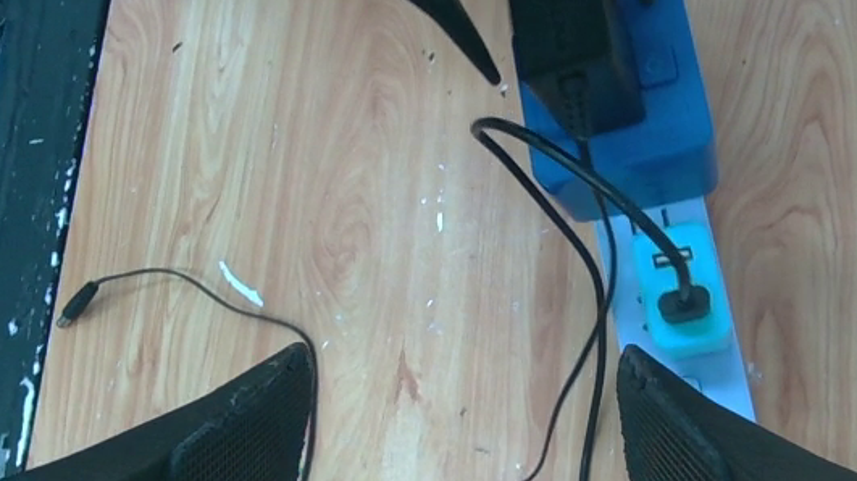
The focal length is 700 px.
Q1. Before grasping the blue socket block at [656, 157], does the gripper need to go left?
A1. no

Q2. gripper pushed 20 centimeters where it points... still short of the blue socket block at [656, 157]?
A2. no

